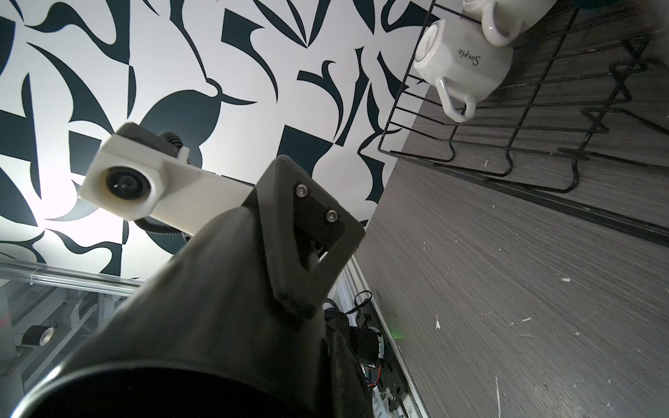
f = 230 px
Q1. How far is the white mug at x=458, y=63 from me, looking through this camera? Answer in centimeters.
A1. 31.0 cm

